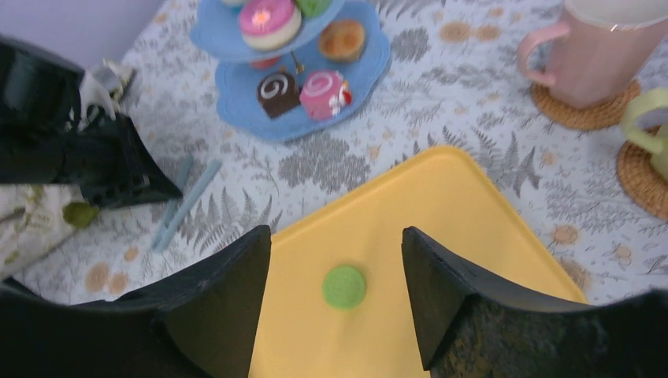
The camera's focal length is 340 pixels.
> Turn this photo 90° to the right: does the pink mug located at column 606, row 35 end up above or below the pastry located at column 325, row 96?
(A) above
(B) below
(B)
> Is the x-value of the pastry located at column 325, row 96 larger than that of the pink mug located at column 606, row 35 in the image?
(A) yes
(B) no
(B)
